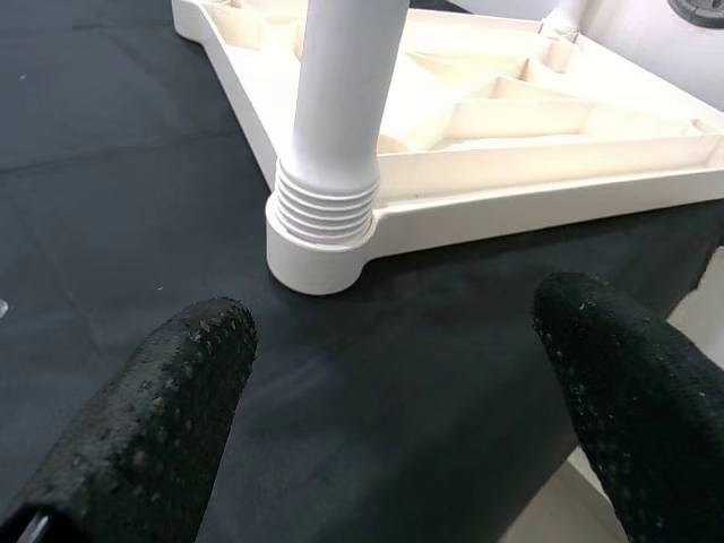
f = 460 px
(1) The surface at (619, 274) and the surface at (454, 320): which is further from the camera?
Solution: the surface at (619, 274)
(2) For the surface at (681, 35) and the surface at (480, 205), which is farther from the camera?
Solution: the surface at (681, 35)
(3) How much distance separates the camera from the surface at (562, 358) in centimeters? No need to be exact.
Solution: 9 cm
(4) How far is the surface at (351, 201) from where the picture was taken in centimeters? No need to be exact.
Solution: 19 cm
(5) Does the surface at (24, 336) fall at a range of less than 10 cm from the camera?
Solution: no
